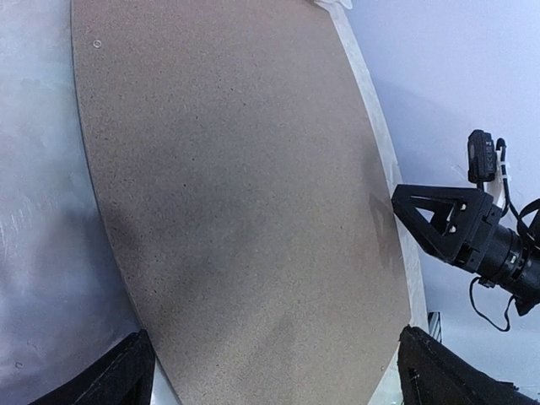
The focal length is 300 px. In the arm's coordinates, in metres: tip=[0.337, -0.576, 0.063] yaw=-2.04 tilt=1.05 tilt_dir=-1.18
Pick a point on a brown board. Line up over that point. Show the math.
Brown board: at (234, 162)
Where the gripper would land: (196, 333)
Offset right in the picture ~ 0.021 m
Offset up in the picture ~ 0.088 m
Picture right, in the arm's axes = (cos(yaw), sin(yaw)) = (cos(-2.04), sin(-2.04)) = (-0.452, -0.892)
Picture up, in the arm's axes = (-sin(yaw), cos(yaw)) = (0.892, -0.452)
Move = offset right * picture right + offset up * picture up = 0.021 * (-0.452, -0.892) + 0.088 * (0.892, -0.452) = (0.069, -0.059) m
Target = tip + move = (0.337, -0.576) + (0.069, -0.059) = (0.406, -0.635) m
Distance to move = sqrt(0.069**2 + (-0.059)**2) = 0.091 m
Already lined up (within 0.02 m)? 0.091 >= 0.02, so no
